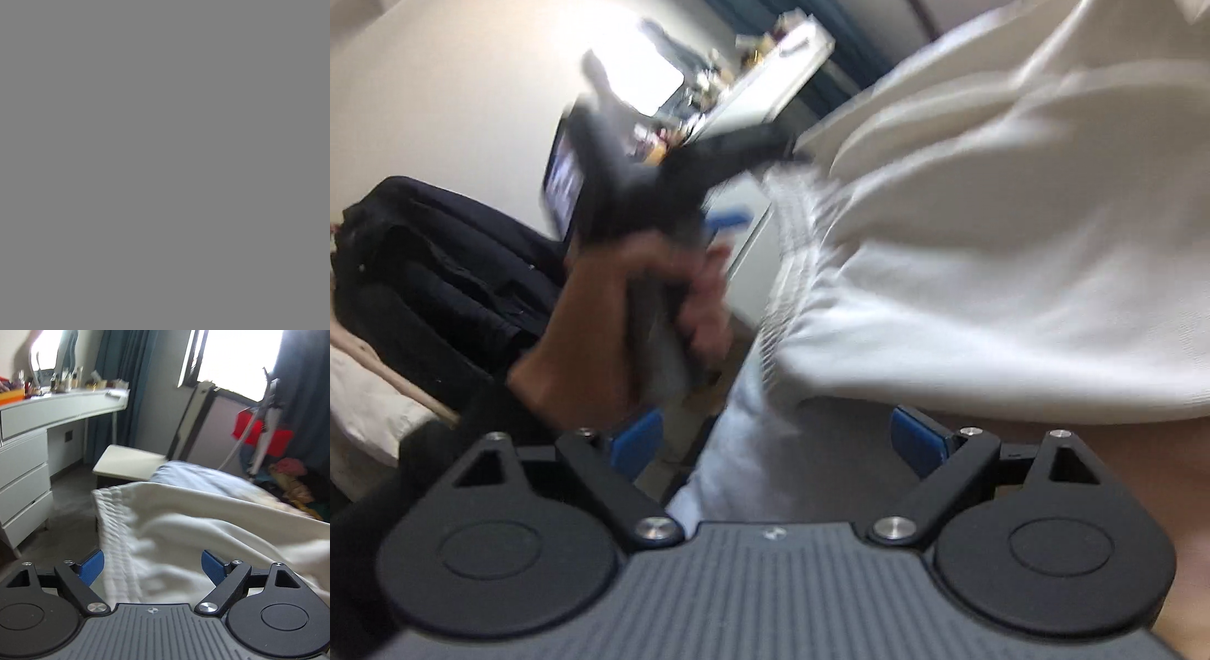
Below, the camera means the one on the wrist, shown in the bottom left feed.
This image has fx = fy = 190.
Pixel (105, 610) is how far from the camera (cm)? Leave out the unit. 5.7
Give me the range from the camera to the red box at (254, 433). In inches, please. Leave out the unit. 40.4
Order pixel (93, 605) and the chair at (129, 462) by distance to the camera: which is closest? pixel (93, 605)
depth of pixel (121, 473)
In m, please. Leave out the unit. 0.900
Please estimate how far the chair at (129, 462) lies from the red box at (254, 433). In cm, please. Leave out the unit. 77.2
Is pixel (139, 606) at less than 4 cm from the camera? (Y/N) N
